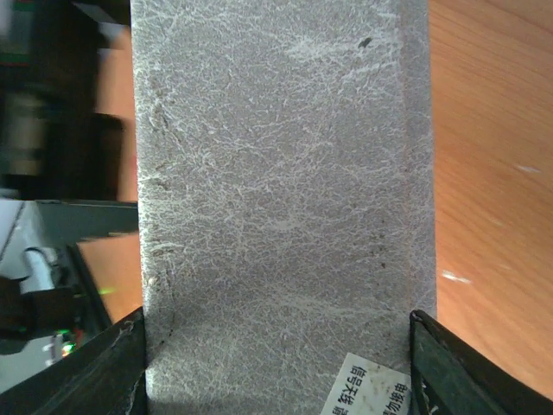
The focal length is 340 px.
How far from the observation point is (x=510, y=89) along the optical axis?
21.0 cm

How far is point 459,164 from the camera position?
0.22m

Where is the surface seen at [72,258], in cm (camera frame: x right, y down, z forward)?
(-30.9, 8.0, 50.7)

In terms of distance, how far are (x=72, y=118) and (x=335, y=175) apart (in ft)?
0.53

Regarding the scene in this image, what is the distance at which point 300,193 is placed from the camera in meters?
0.07

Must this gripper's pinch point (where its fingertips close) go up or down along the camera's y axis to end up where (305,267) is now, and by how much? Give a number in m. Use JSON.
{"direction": "up", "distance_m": 0.019}

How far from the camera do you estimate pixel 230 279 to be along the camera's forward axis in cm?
7.4

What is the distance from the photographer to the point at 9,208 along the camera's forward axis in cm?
65.4

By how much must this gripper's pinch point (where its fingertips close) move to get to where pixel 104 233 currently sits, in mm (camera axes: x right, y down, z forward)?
(-79, -20, 55)

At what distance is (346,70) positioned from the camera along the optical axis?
0.07m

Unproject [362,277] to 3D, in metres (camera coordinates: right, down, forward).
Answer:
(0.019, 0.016, 0.074)

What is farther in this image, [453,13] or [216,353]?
[453,13]

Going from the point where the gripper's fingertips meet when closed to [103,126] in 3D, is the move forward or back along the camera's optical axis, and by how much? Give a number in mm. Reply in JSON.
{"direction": "forward", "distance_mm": 93}

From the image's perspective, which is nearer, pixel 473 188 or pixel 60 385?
pixel 60 385

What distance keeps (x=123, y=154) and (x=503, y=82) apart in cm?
24.1

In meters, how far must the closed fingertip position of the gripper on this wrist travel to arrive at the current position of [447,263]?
0.17

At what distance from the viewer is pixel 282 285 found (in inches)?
2.92

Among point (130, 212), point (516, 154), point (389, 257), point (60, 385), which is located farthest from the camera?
point (516, 154)

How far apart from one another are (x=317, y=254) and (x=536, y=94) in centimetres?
21.1

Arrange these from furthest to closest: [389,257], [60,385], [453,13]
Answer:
[453,13] → [389,257] → [60,385]

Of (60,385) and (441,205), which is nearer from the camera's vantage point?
(60,385)

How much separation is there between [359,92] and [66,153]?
16.6 cm

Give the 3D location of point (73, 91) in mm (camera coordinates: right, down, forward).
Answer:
(-101, -57, 166)

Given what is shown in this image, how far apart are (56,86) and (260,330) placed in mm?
152

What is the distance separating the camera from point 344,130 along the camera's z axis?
7.3 centimetres

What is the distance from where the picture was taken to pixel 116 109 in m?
0.49

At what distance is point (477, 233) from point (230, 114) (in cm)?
20.1
